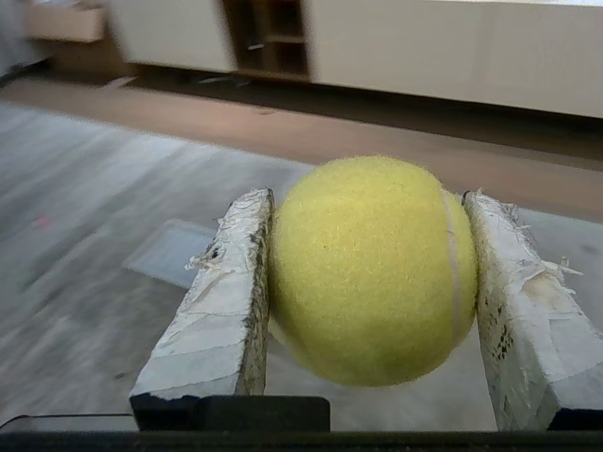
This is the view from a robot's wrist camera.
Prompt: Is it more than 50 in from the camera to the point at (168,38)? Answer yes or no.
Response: Yes

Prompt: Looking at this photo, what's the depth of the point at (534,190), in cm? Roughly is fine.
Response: The point at (534,190) sits about 111 cm away.

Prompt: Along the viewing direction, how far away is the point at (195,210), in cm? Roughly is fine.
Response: Depth: 123 cm.

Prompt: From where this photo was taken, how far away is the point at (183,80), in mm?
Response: 1949 mm from the camera.

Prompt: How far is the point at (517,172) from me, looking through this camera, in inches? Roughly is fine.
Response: It's roughly 46 in from the lens.

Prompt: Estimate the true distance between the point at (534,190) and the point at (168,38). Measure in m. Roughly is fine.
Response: ~1.55 m

